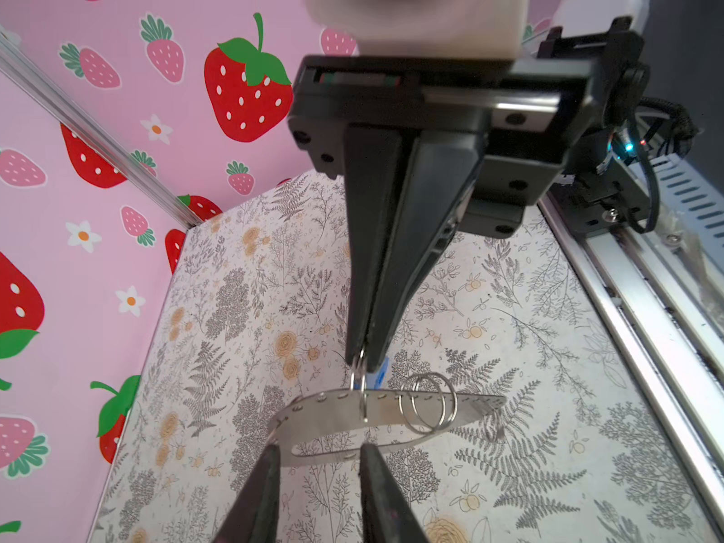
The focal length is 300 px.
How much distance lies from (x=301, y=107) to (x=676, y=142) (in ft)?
1.533

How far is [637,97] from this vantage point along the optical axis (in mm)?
324

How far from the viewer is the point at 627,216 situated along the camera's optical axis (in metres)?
0.349

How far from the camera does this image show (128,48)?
51.2 cm

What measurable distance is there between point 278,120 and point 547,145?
0.633 m

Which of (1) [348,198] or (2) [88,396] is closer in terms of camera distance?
(1) [348,198]

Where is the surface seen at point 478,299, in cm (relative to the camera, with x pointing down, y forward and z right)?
(3.3, 38.1, 13.4)

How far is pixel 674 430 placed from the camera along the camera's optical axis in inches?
10.71

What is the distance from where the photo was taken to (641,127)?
423 millimetres

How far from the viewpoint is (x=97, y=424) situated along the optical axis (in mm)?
475

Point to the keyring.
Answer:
[414, 418]

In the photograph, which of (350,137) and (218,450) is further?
(218,450)

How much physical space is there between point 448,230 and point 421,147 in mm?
43

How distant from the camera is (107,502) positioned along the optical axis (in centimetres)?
41.8

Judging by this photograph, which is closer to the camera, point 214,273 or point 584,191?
point 584,191

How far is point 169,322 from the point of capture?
593 millimetres

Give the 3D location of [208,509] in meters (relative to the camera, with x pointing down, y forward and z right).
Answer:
(0.290, 0.360, -0.201)

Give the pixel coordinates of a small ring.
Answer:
(360, 376)

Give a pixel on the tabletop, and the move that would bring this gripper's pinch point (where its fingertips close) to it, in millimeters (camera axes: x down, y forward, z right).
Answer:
(511, 329), offset (5, 260, 172)

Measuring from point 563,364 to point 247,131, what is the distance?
66.7cm
